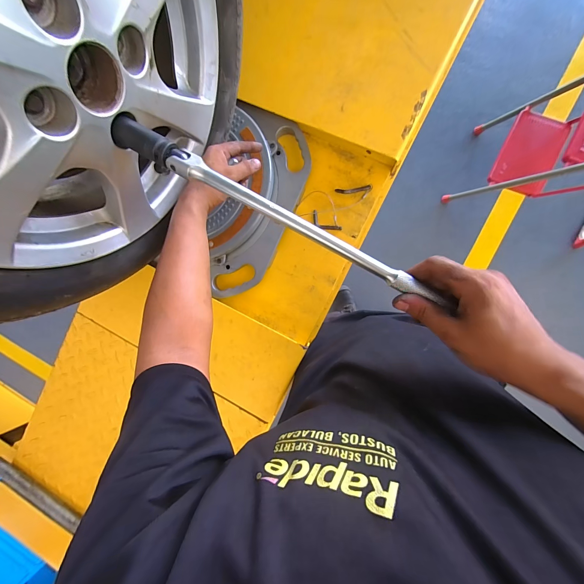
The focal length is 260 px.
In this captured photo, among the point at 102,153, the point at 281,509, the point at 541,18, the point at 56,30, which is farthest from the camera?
the point at 541,18

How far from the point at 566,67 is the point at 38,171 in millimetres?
1907

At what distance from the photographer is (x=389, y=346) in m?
0.354

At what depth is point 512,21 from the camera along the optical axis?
1192 mm

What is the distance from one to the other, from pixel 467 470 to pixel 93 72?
475 mm

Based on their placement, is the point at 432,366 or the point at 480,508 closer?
the point at 480,508

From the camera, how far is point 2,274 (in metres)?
0.248

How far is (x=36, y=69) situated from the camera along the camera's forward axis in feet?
0.652

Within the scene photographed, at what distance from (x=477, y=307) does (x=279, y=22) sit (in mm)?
618

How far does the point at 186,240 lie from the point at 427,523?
38.1 centimetres

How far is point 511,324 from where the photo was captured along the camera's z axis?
212mm

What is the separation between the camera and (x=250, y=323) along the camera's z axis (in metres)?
0.523

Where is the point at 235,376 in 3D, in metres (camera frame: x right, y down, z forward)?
(-0.113, 0.169, 0.529)

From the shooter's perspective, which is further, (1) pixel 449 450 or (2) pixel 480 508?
(1) pixel 449 450

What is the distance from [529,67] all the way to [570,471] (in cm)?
173.3

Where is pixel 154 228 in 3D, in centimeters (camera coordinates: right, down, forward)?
(-21.1, -9.8, 40.6)

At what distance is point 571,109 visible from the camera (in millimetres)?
1149

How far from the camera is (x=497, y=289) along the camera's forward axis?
218 mm

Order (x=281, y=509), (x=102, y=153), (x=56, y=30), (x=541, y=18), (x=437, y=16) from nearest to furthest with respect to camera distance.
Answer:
(x=281, y=509), (x=56, y=30), (x=102, y=153), (x=437, y=16), (x=541, y=18)

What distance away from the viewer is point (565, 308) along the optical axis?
1.162 meters

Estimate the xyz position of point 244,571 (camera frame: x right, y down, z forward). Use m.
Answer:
(-0.025, 0.150, 0.142)

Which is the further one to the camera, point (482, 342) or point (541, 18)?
point (541, 18)

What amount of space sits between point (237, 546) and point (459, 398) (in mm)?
220
